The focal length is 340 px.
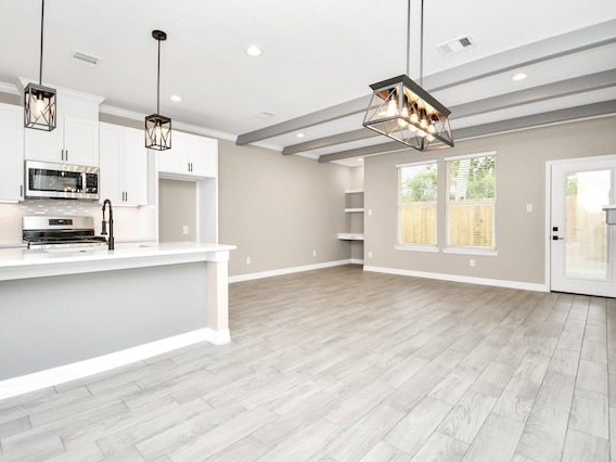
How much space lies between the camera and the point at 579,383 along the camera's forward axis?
2.45 m

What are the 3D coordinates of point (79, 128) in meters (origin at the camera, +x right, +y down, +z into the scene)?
(-2.85, -1.28, 4.18)

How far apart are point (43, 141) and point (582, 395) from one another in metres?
5.59

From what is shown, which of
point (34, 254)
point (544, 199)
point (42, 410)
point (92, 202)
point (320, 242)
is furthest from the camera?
point (320, 242)

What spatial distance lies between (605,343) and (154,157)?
5.58 meters

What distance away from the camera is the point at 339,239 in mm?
8865

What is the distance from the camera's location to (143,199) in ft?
15.6

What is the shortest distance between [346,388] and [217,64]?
3.31 m

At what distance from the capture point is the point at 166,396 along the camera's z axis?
223 cm

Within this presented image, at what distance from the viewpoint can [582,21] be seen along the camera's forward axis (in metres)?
2.85

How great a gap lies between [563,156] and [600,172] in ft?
1.72

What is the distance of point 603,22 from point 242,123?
446 cm

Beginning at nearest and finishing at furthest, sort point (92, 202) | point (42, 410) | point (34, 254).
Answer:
1. point (42, 410)
2. point (34, 254)
3. point (92, 202)

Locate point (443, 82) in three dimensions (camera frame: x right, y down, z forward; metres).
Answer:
(1.46, -1.61, 3.73)

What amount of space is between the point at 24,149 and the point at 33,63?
0.96 metres

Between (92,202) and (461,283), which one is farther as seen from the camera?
(461,283)

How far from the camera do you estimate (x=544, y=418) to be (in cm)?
202

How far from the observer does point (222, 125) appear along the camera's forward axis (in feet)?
18.7

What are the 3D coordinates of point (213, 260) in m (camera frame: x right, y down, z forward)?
(-0.91, 0.28, 3.24)

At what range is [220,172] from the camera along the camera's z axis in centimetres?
618

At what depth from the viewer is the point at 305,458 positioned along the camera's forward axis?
64.8 inches

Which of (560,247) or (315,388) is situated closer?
(315,388)
